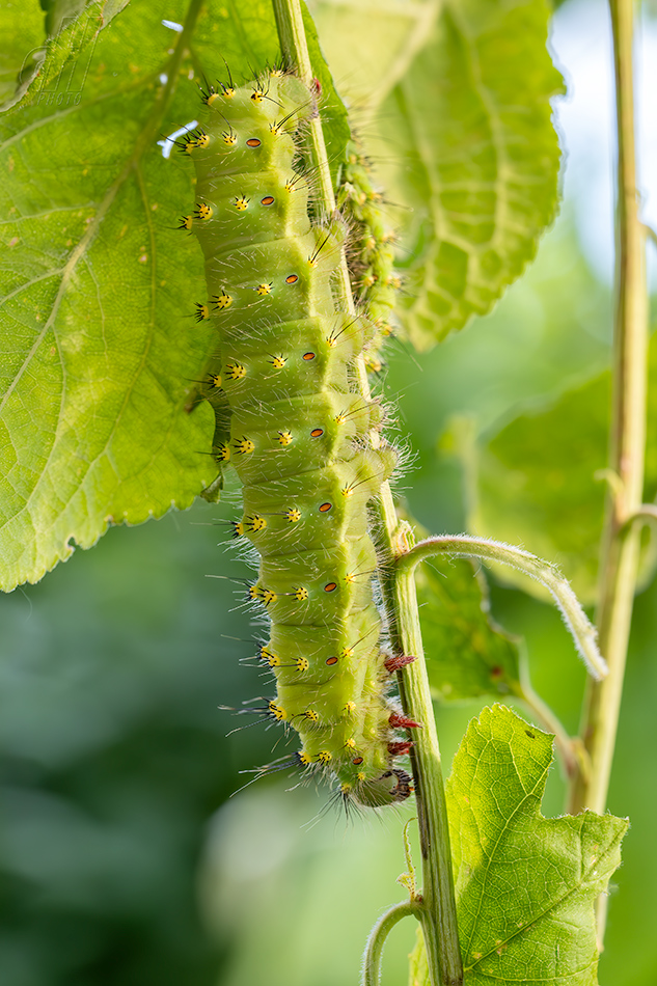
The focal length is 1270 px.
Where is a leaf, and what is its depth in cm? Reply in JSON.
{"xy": [464, 635], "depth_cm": 14.9}
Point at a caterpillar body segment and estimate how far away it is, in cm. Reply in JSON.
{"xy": [298, 436], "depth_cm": 11.8}
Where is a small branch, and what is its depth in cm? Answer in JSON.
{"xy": [527, 568], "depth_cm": 10.7}
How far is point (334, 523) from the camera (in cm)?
12.0
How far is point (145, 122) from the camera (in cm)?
11.9
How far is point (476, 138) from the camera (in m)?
0.165
